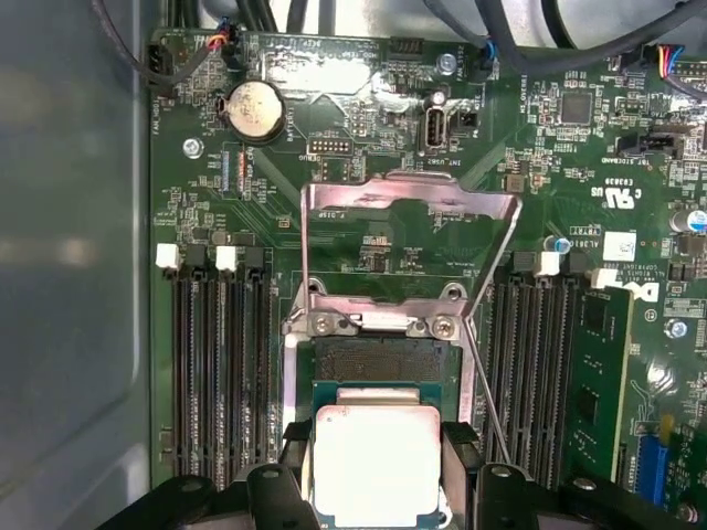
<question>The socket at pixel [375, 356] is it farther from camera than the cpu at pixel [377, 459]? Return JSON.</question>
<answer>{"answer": true}</answer>
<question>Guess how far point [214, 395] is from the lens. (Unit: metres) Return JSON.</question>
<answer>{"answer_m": 0.174}</answer>
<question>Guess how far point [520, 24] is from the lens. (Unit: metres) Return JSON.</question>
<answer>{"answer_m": 0.180}</answer>
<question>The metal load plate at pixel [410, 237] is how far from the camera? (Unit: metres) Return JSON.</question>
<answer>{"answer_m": 0.173}</answer>
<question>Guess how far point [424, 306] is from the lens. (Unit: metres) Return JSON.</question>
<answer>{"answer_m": 0.166}</answer>
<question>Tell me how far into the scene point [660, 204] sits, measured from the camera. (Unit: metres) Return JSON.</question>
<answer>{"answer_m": 0.175}</answer>
